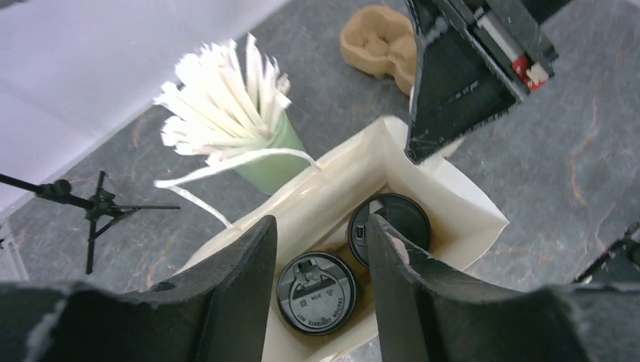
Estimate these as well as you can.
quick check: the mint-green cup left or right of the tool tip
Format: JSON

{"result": "left"}

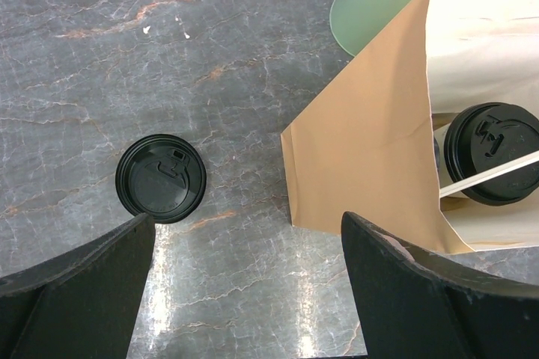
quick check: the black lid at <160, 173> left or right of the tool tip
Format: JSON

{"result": "left"}

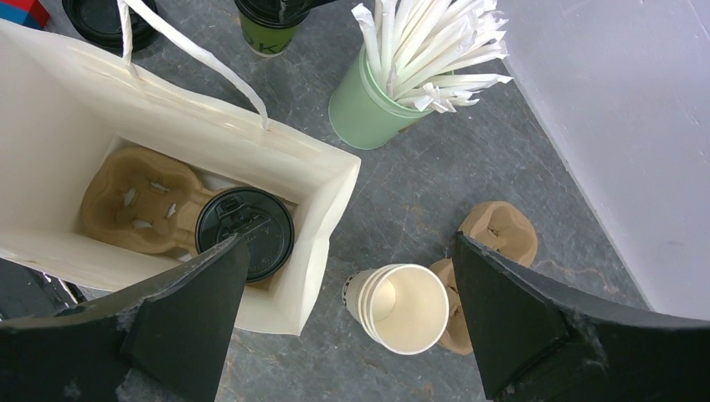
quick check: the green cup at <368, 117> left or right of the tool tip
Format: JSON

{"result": "right"}

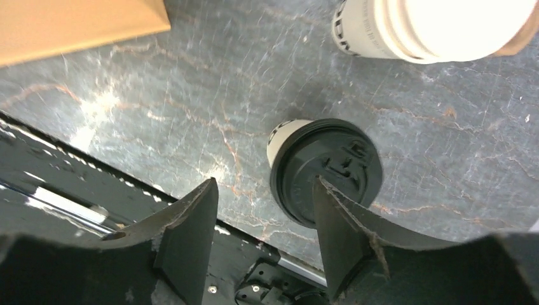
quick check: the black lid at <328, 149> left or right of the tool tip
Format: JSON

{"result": "right"}

